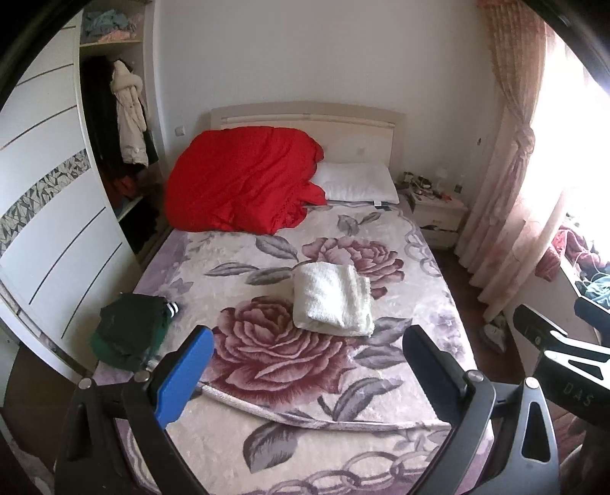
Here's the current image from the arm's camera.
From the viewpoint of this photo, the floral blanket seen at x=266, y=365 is sixty-eight centimetres away.
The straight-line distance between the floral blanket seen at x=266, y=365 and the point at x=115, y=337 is fifty-four centimetres.
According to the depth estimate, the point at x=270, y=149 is one hundred twenty-seven centimetres from the camera.
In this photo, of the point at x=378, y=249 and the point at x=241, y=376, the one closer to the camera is the point at x=241, y=376.
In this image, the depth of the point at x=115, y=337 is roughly fifty-six centimetres.
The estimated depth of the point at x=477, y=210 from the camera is one hundred forty-three centimetres.
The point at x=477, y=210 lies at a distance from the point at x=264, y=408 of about one hundred eighty-six centimetres.
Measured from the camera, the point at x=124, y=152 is one hundred twenty-five centimetres away.
